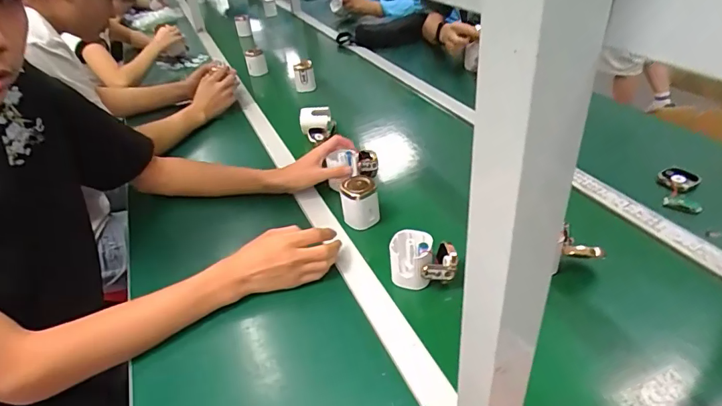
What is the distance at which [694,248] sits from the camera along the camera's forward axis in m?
0.650

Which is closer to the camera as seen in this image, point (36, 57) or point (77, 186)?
point (77, 186)

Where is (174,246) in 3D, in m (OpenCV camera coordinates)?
(-0.386, 0.089, 0.924)

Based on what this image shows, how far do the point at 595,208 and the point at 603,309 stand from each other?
14.0 cm

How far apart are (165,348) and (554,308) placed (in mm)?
536

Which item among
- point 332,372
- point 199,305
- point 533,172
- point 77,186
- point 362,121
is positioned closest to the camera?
point 533,172

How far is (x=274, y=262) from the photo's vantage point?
624 mm

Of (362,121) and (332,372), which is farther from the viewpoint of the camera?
(362,121)

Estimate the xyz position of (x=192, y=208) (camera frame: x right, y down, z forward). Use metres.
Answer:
(-0.339, 0.011, 0.898)

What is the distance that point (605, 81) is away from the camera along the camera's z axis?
221.9cm

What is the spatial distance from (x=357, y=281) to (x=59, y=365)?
385mm

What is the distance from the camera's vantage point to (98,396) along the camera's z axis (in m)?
0.639

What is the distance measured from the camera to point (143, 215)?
2.991 feet

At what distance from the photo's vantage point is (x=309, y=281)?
65.1 centimetres

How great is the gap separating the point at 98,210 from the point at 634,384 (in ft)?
3.958

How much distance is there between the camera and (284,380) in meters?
0.535

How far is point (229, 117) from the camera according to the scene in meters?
1.230

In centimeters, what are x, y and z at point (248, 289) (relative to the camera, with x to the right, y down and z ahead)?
(-15.9, 12.2, 63.1)

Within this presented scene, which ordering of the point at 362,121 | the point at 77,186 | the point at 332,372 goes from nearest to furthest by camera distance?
the point at 332,372
the point at 77,186
the point at 362,121

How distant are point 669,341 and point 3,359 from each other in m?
0.807

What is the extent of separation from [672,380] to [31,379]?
77.3cm

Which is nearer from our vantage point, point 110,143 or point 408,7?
point 110,143

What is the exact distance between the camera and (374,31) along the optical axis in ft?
5.537
